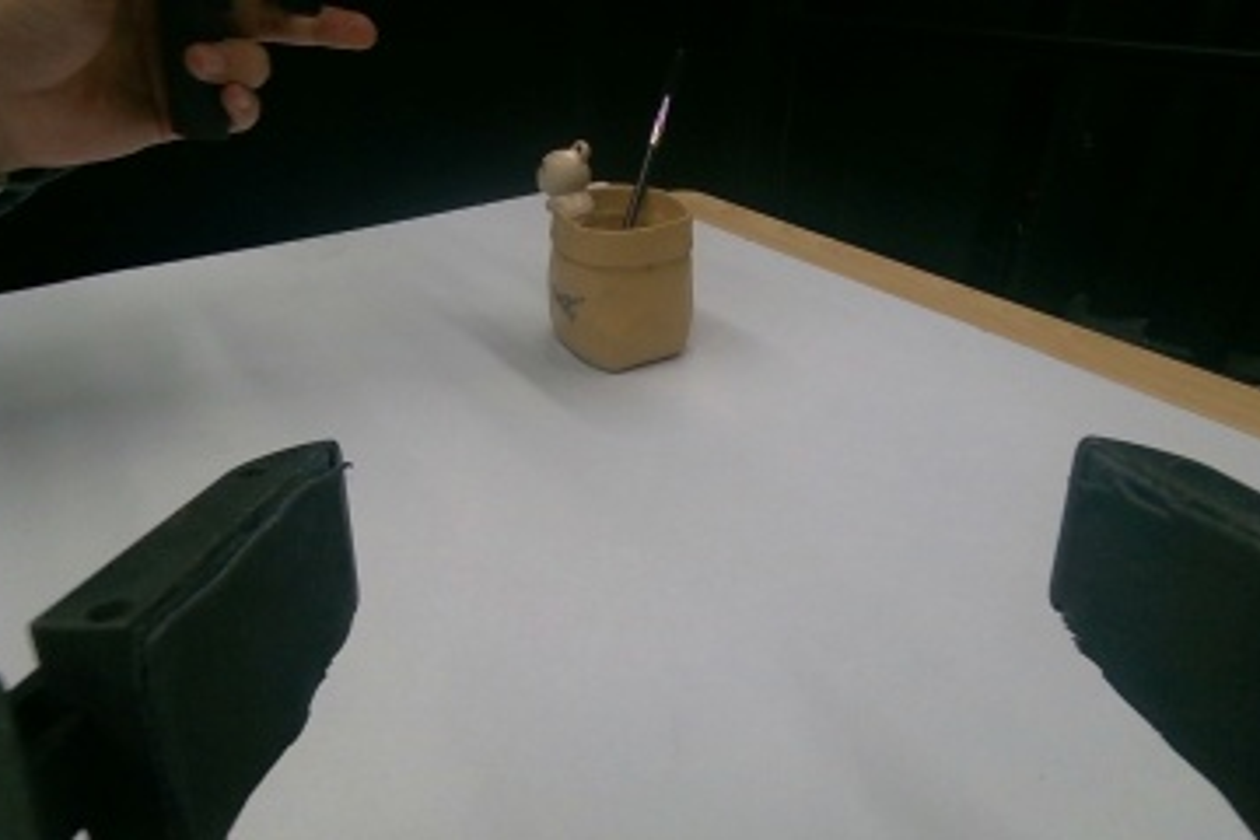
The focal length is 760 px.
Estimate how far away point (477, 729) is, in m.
0.218
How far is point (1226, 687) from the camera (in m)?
0.065
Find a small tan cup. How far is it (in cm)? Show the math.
Pixel: (621, 271)
Opposite edges: (551, 278), (691, 278)
Span in the image = 691 − 551 = 140 px
True span ≈ 7.2 cm
Depth = focal length × true span ÷ span in the image = 760 × 7.2 ÷ 140 = 39.1 cm
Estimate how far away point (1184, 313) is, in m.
1.801
